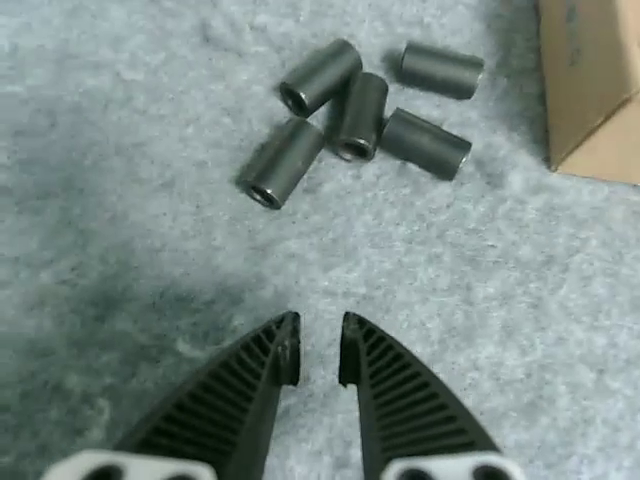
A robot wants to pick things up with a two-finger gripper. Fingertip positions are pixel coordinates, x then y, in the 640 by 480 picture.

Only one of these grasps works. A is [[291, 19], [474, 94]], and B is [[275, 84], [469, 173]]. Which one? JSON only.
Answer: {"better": "B", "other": "slips"}

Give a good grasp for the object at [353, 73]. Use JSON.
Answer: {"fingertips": [[275, 84], [471, 168]]}

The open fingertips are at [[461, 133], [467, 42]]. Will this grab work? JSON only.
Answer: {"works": true}

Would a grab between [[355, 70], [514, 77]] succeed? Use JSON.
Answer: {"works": false, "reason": "blocked"}

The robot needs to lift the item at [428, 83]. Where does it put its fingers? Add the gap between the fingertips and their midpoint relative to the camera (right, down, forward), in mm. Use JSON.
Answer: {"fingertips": [[370, 60], [503, 98]], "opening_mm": 61, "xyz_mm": [47, -72, 201]}

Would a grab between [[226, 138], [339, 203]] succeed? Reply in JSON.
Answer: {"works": true}

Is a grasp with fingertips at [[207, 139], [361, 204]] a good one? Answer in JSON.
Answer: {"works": true}

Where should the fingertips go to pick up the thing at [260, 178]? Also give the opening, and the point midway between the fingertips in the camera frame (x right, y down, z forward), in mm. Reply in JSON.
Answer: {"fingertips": [[241, 142], [330, 189]], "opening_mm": 41, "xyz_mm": [-18, -30, 180]}

